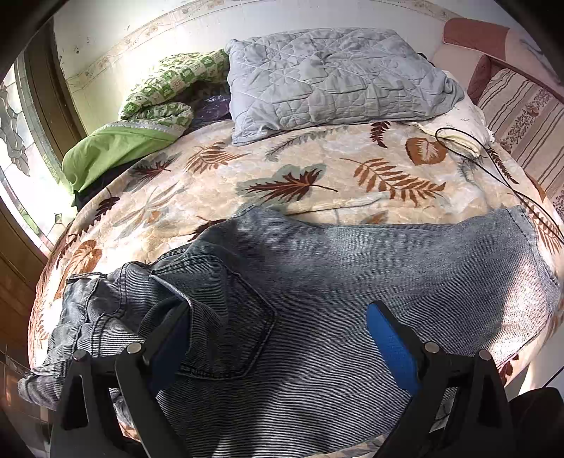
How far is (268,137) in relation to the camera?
18.61 inches

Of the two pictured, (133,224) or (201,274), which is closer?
(201,274)

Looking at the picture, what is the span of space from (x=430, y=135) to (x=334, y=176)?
35.2 centimetres

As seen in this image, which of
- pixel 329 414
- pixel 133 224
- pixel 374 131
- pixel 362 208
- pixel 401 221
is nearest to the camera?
pixel 329 414

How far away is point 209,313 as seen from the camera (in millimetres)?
156

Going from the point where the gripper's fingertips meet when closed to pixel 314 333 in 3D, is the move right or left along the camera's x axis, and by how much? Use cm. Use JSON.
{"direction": "right", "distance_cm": 2.6}

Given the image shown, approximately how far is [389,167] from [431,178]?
3.13 inches

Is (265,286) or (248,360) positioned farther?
(265,286)

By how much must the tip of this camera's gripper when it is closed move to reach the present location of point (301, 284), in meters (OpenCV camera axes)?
(0.018, 0.003, 0.061)

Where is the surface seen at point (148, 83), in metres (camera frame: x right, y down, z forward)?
(-0.382, -0.460, 0.406)

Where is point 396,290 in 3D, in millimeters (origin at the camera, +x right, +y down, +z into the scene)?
(100, 41, 165)

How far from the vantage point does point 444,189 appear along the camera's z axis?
0.27 m

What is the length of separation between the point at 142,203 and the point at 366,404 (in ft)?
1.54

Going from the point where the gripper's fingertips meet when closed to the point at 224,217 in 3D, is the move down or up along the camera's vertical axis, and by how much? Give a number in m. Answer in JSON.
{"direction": "up", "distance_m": 0.068}

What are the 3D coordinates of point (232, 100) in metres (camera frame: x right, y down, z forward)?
(-0.126, -0.365, 0.461)

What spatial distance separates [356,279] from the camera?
0.19 metres

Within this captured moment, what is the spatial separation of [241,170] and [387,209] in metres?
0.26

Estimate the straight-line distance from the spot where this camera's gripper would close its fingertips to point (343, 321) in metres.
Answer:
0.06

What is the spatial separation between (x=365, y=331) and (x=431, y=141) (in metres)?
0.49

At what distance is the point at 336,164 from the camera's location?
0.35 metres

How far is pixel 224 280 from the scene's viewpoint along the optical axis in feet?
0.62

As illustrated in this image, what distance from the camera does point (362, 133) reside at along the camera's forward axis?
0.43 metres

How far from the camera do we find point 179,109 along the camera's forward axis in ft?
1.61

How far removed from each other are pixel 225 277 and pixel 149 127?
0.50 meters

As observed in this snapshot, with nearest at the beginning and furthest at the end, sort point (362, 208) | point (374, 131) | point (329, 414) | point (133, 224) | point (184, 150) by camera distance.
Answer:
point (329, 414), point (362, 208), point (133, 224), point (374, 131), point (184, 150)

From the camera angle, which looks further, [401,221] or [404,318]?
[401,221]

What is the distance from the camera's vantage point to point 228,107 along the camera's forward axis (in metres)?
0.59
